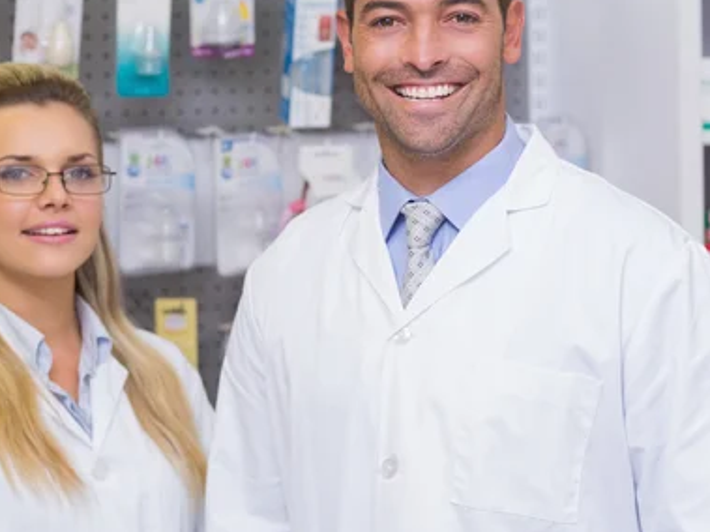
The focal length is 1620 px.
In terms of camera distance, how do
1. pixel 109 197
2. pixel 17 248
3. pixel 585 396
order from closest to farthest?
pixel 585 396 → pixel 17 248 → pixel 109 197

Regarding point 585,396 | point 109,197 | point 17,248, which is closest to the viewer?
point 585,396

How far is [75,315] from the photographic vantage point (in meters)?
2.66

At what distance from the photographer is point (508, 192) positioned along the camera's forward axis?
212 cm

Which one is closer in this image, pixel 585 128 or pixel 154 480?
pixel 154 480

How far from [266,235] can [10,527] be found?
119 centimetres

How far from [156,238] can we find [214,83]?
16.6 inches

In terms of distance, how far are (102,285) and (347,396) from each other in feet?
2.30

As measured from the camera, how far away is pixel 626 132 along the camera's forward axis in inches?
140

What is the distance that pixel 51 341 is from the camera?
2592 mm

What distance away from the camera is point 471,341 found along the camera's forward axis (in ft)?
6.76

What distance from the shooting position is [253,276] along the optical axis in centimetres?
236

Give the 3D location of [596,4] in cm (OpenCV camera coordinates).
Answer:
(54, -59, 365)

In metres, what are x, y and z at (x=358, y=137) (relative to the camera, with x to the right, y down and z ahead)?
(0.01, -0.29, 3.63)

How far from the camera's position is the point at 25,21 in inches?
129

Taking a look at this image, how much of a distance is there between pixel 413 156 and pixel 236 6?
143cm

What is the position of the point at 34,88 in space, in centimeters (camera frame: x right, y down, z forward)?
(-51, -28, 257)

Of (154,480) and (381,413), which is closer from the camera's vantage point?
(381,413)

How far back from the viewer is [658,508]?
6.51 feet

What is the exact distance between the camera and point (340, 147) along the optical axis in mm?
3491

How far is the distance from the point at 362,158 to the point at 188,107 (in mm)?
403

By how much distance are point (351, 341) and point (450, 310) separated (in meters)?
0.15
